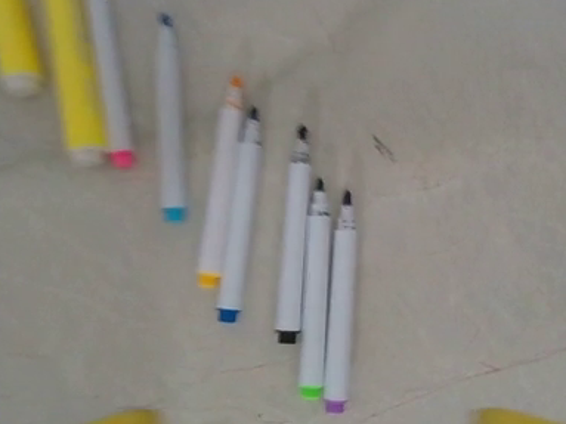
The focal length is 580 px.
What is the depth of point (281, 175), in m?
0.242
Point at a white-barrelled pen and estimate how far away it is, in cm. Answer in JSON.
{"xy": [318, 216], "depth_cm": 24.0}
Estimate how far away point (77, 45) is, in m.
0.231
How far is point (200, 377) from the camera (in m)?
0.235
